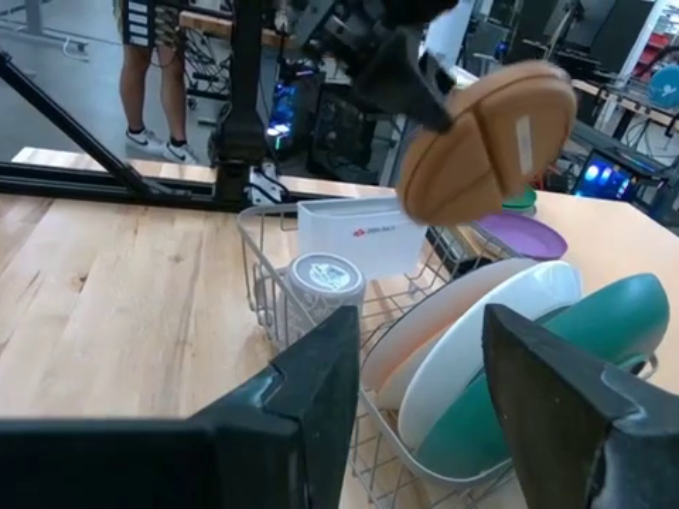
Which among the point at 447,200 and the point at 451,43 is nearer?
the point at 447,200

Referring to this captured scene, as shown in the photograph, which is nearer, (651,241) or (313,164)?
(651,241)

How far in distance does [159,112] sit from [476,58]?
3.040 metres

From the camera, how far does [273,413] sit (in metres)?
0.061

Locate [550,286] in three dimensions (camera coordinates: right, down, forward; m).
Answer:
(0.168, 0.025, 0.355)

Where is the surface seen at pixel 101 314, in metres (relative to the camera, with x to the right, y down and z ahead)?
(-0.277, 0.070, 0.561)

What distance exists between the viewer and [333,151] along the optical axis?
109.73 inches

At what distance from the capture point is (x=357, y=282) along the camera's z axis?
0.503m

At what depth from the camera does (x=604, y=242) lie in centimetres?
102.2

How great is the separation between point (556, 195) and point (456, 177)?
1020 millimetres

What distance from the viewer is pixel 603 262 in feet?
3.044

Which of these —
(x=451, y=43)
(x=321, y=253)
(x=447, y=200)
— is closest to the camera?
(x=447, y=200)

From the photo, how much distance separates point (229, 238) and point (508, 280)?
50.6 centimetres

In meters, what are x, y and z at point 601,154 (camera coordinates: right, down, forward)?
(1.613, -0.614, 2.713)

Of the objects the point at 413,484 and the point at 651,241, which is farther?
the point at 651,241

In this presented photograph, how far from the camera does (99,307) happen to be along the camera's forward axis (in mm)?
570

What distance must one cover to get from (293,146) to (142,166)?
6.832 feet

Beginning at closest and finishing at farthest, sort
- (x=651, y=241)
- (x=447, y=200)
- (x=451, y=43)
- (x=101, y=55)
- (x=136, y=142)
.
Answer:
(x=447, y=200) → (x=651, y=241) → (x=451, y=43) → (x=136, y=142) → (x=101, y=55)

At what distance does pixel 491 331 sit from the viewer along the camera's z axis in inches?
3.83

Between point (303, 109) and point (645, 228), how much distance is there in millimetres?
2082

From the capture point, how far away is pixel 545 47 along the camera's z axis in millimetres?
3394

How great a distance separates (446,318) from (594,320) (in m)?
0.110

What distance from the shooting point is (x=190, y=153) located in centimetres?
282.9
